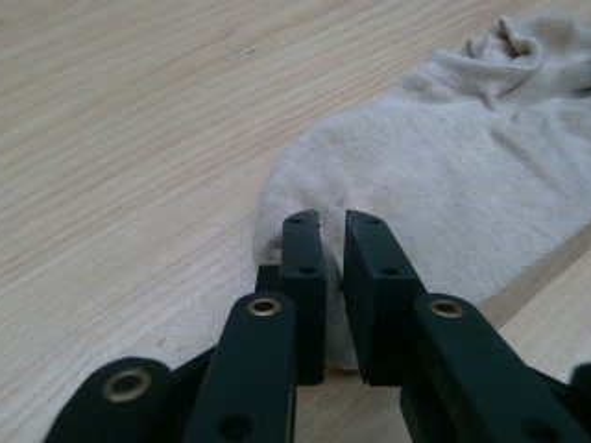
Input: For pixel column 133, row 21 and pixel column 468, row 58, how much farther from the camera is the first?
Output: Approximately 45 millimetres.
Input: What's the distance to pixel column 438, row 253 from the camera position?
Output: Approximately 110 millimetres.
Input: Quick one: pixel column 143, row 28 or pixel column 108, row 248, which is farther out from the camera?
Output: Pixel column 143, row 28.
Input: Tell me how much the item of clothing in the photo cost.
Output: I can't tell what it cost from a photo.
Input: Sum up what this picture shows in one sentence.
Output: The picture shows a dark two-jawed gripper over a pale sock on a light wood-grain surface.
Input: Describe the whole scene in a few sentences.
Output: A light-coloured knitted sock lies on a pale surface with a wood grain. The two dark jaws of a gripper reach in from the bottom of the view, with their tips over one end of the sock.
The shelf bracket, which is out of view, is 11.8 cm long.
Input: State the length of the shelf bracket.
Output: The shelf bracket is 11.8 cm long.
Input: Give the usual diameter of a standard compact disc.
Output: A standard compact disc is 12 cm across.
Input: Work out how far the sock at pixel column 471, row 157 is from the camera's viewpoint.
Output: Approximately 137 millimetres.
